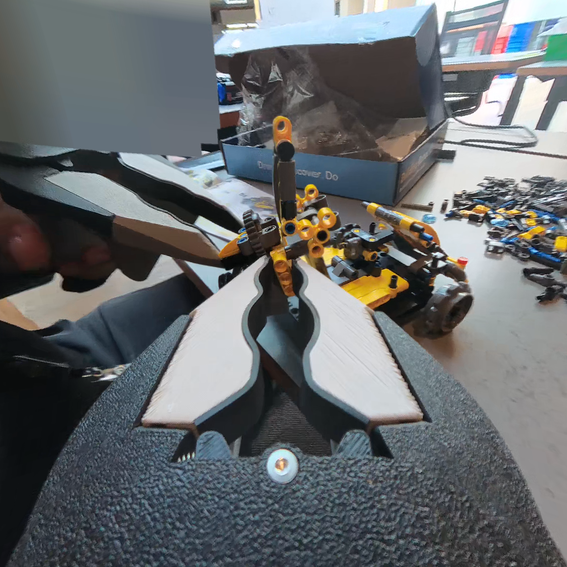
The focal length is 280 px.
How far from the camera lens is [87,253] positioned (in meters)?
0.183

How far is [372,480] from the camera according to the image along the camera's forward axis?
0.161 feet

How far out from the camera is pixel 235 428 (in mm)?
70

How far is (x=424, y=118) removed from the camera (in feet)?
1.340

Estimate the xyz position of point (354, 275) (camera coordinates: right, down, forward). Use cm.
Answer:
(5.0, -0.5, 19.4)

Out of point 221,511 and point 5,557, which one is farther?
point 5,557

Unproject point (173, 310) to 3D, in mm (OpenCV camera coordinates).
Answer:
(-142, 36, 359)

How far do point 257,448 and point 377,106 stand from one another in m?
0.716

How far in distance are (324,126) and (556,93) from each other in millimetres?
1669

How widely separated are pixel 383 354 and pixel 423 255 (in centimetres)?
14.1

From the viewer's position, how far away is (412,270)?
187 mm

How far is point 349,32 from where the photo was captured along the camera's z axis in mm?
312

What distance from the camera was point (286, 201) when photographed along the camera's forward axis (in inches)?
5.13

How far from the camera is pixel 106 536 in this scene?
0.042 m

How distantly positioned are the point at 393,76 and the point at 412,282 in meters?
0.297

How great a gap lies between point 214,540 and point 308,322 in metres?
0.068

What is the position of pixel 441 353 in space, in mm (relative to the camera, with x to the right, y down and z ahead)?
(109, 49, 190)

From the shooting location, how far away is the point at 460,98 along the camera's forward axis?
204.9 cm

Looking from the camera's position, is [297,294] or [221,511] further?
[297,294]

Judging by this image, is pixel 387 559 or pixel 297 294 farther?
pixel 297 294

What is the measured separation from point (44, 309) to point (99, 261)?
1576mm
